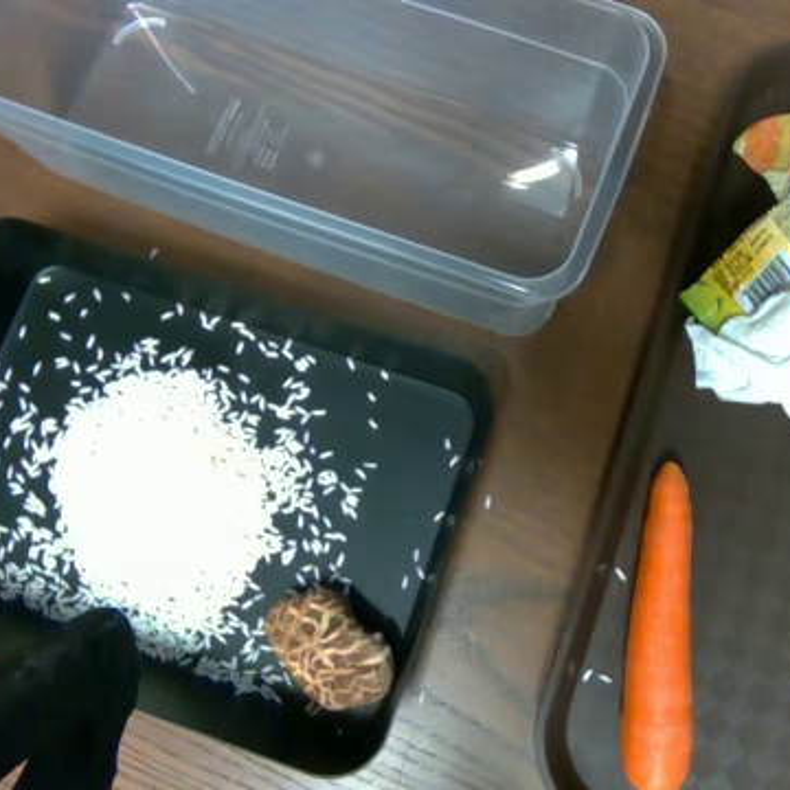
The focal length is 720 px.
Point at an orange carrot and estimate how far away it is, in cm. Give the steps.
Pixel: (659, 626)
Edge pixels: (630, 626), (690, 626)
Span in pixels = 690 - 630 = 60 px
Real span: about 2.6 cm
Depth = focal length * real span / span in pixels = 720 * 2.6 / 60 = 31.2 cm
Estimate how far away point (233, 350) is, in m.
0.367
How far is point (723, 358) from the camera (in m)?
0.334
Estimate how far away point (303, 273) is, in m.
0.375
